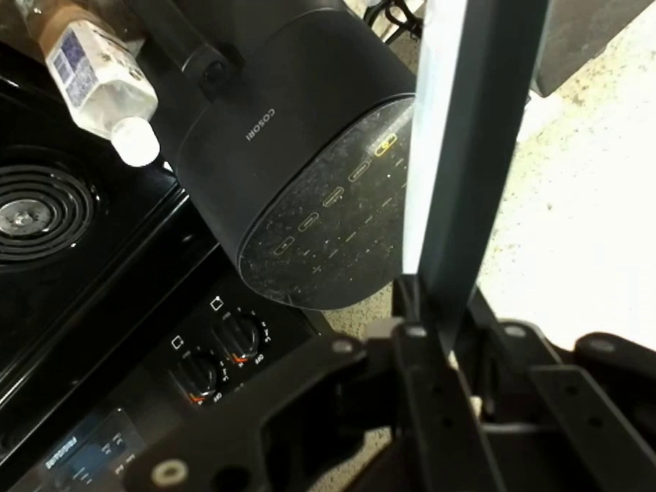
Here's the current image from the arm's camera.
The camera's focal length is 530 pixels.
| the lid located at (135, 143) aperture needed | 3.1 cm. |
